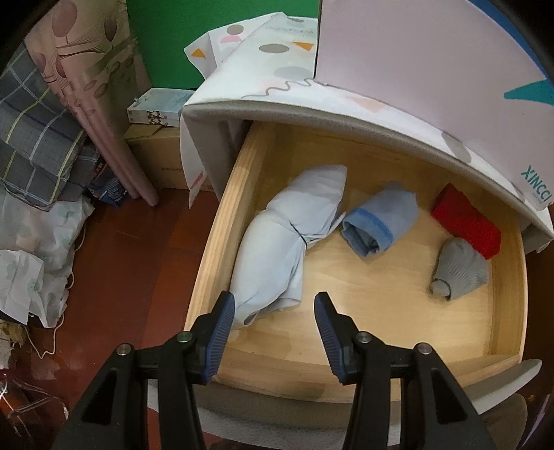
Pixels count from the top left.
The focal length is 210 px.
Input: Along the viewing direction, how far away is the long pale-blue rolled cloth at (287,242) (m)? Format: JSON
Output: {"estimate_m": 0.18}
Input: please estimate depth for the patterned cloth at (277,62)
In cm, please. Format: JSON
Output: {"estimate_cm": 14}
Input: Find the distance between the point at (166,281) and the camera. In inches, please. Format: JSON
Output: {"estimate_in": 20}
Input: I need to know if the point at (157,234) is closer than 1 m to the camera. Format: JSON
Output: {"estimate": true}
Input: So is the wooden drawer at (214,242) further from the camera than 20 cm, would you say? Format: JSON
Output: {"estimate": false}
